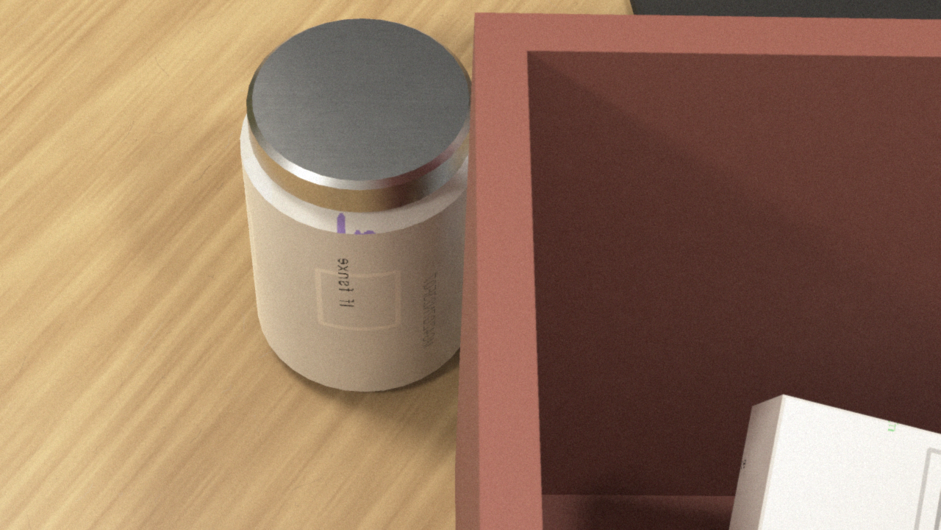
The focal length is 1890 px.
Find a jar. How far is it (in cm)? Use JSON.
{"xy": [359, 202], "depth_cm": 57.9}
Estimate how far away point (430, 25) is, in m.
0.773
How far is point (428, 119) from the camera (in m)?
0.589
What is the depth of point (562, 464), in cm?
62.3
